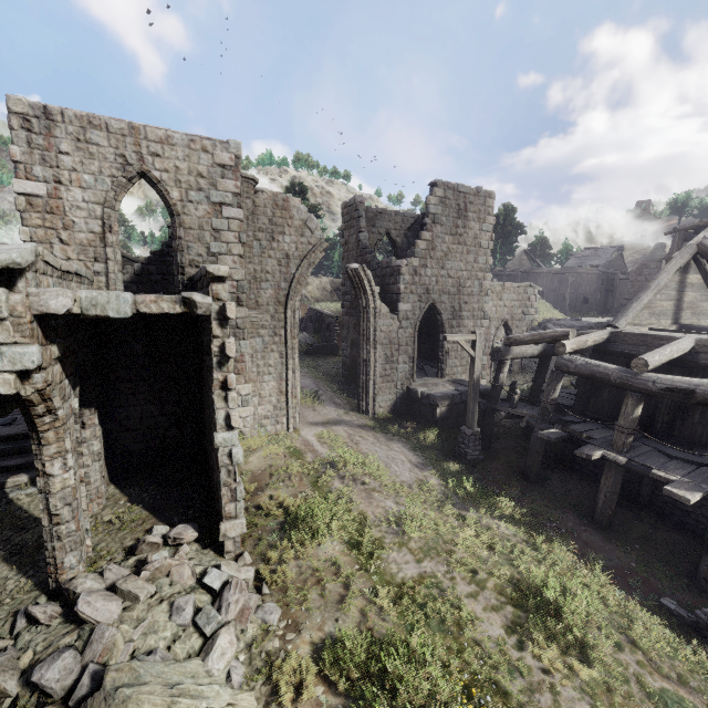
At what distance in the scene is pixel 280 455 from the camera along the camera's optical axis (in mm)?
12820

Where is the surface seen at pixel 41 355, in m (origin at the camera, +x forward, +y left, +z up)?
(5.89, 5.20, -0.03)

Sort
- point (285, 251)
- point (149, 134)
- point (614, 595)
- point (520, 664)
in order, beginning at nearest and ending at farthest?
point (520, 664) < point (614, 595) < point (149, 134) < point (285, 251)

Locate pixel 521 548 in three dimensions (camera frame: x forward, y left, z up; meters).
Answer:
(8.87, -4.20, -4.86)

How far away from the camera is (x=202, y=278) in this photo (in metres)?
8.91

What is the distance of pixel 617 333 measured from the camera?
1159 centimetres

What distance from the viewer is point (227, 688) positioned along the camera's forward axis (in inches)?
211

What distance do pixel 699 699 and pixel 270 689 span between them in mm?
7011

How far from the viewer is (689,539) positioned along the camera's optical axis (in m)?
9.62

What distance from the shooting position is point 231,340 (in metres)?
7.93

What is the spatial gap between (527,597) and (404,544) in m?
2.76

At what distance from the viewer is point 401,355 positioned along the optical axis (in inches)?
667

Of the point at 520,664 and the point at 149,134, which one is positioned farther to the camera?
the point at 149,134

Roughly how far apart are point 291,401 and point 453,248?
35.7ft

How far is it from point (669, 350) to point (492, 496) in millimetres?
6236

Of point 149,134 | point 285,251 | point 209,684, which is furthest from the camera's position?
point 285,251

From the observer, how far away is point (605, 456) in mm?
9562

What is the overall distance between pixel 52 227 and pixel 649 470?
17401 millimetres

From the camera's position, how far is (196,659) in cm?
579

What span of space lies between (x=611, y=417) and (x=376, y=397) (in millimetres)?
8780

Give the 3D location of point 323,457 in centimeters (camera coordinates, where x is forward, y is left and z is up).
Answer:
(1242, 107, -363)

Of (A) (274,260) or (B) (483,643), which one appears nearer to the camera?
(B) (483,643)

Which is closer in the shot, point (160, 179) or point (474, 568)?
point (474, 568)
